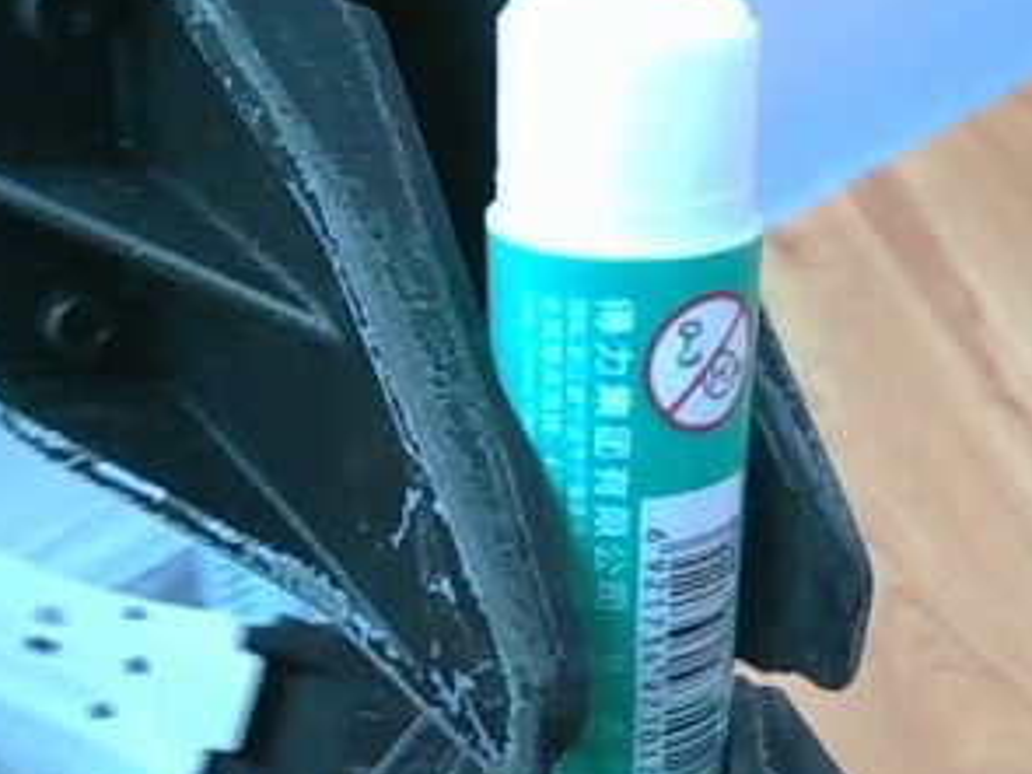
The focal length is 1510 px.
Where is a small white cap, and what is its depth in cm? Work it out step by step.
Pixel: (627, 43)
Endpoints: (498, 115), (753, 115)
Span in pixels = 753 - 498 = 255 px
True span: about 1.7 cm
Depth = focal length * true span / span in pixels = 1510 * 1.7 / 255 = 10.1 cm
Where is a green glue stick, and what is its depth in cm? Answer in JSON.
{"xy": [627, 225], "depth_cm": 9.9}
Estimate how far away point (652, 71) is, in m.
0.10
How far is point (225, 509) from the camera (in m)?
0.14
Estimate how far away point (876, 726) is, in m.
0.56
